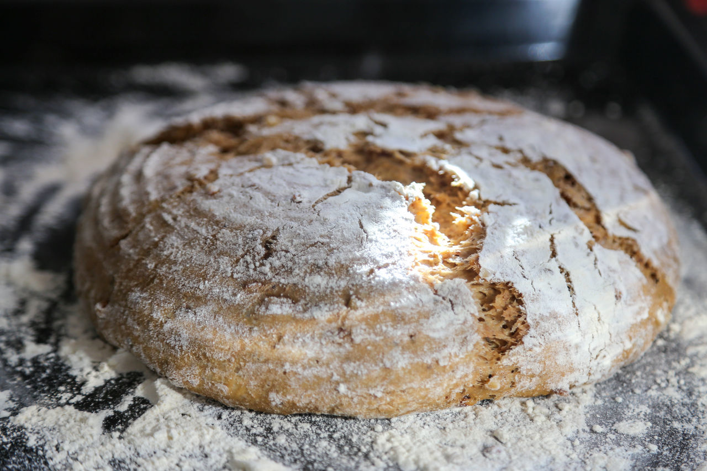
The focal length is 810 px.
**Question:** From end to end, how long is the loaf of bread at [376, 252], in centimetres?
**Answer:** 24.5cm

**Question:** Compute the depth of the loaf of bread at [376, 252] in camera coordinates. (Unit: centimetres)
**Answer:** 32.0cm

